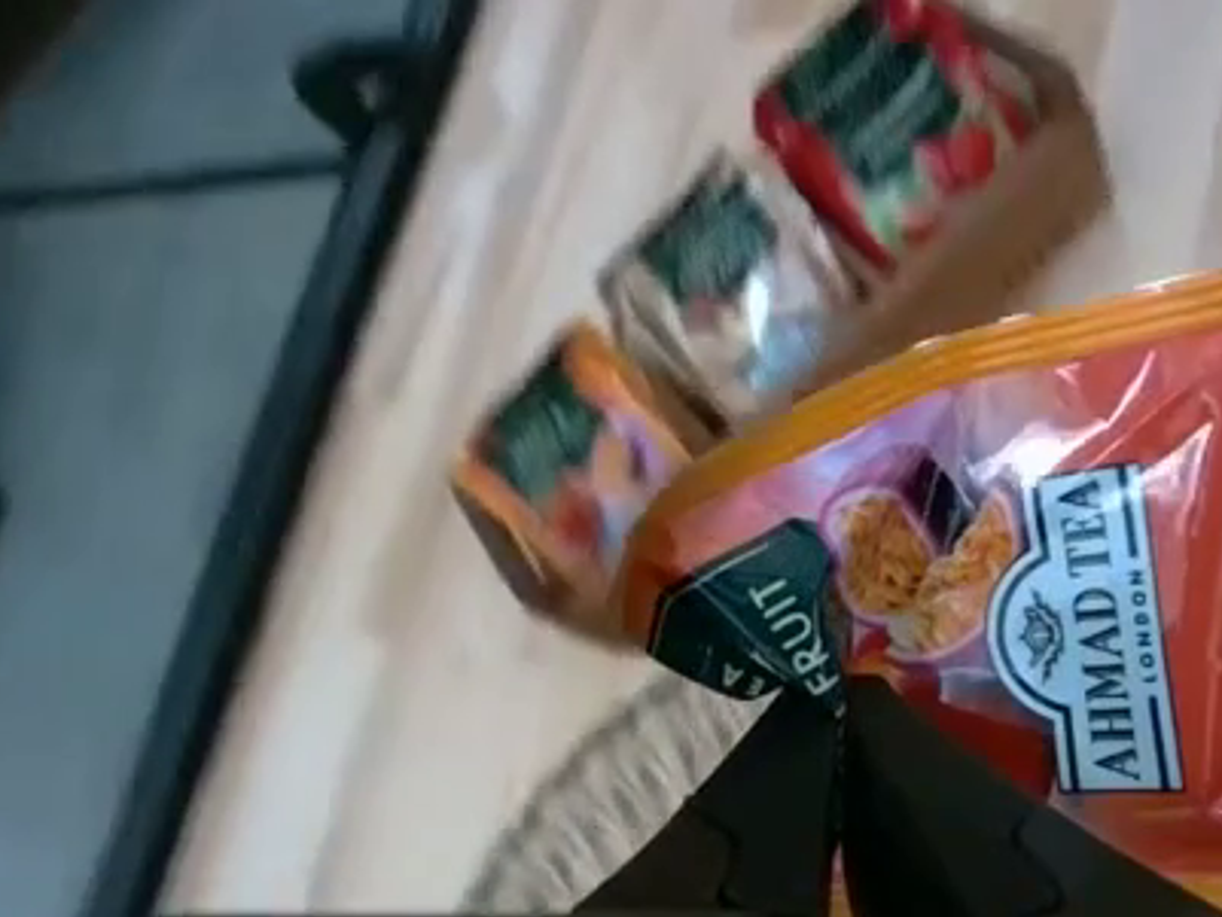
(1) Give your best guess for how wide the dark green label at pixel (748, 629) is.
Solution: About 20 mm
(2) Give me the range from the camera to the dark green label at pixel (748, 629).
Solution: About 105 mm
